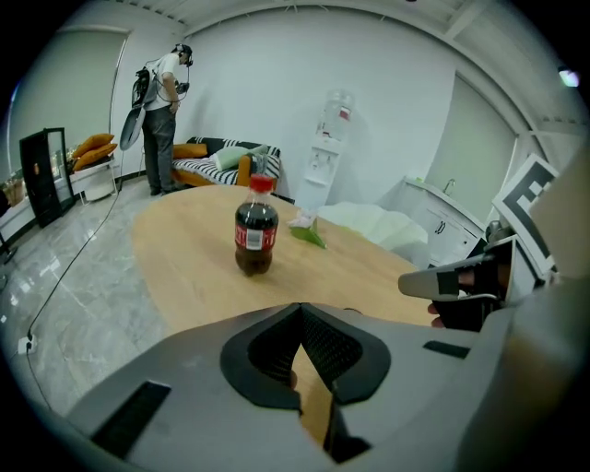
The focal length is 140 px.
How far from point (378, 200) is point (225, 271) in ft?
5.46

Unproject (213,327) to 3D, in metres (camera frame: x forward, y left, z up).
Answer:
(0.064, 0.049, -0.053)

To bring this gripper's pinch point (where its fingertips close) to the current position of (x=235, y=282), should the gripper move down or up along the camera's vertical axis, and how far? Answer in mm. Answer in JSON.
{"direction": "down", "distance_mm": 21}

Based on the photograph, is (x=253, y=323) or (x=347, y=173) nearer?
(x=253, y=323)

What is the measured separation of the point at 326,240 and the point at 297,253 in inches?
4.57

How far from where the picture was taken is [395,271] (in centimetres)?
33.6

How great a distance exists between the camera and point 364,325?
0.217 ft

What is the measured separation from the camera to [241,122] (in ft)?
4.44

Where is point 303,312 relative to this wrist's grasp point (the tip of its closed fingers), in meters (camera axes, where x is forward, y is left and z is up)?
(-0.012, 0.004, -0.005)

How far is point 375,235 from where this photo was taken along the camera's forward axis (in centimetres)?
103.8

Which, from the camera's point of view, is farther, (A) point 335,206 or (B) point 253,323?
(A) point 335,206

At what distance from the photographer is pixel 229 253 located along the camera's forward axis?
254 mm

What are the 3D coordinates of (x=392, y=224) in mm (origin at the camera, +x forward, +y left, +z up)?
(983, -748, 93)

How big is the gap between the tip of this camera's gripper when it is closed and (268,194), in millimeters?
128

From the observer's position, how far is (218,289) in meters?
0.19

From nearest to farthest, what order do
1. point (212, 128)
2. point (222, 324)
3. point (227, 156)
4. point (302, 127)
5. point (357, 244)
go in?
point (222, 324) < point (357, 244) < point (227, 156) < point (302, 127) < point (212, 128)

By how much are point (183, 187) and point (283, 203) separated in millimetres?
1526

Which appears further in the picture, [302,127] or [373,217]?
[302,127]

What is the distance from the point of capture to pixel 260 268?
8.54 inches

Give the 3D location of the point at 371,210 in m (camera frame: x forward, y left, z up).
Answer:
(1.129, -0.639, 0.224)

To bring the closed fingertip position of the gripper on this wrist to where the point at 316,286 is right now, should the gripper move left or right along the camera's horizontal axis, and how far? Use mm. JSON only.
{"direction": "right", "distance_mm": 26}

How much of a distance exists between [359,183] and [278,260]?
1480 mm

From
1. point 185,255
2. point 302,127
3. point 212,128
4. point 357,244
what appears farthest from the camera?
point 212,128

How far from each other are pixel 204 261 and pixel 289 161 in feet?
5.10

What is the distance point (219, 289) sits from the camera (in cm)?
18.9

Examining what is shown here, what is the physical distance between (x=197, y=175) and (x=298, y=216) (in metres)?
1.34

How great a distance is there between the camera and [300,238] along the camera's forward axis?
354 millimetres
